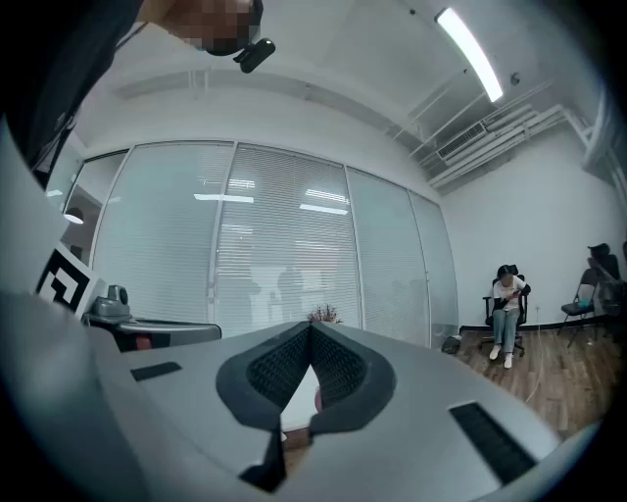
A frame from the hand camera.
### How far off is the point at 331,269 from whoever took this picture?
1128 mm.

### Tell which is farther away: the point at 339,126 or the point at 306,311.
The point at 339,126.

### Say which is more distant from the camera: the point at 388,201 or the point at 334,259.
The point at 388,201.

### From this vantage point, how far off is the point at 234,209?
979 mm.

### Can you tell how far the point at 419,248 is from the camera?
1591 mm.

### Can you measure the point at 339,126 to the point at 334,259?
1812 mm.

